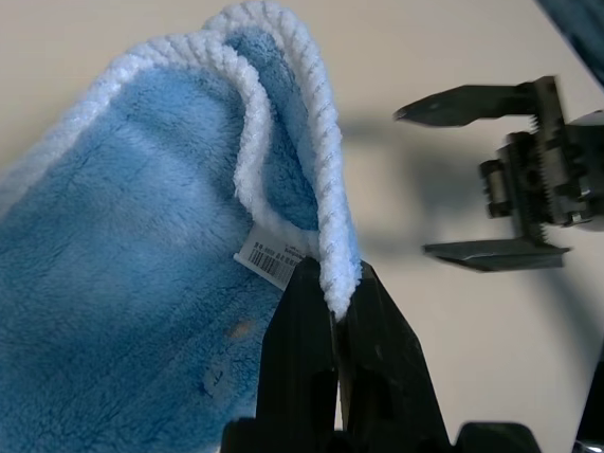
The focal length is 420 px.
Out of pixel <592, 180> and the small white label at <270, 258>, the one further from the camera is pixel <592, 180>.
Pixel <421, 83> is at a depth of 0.337 metres.
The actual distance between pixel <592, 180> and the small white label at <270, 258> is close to 0.178 metres.
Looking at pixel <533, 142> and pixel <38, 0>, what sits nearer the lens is pixel <38, 0>.
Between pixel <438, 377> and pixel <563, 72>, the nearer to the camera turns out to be pixel <438, 377>.
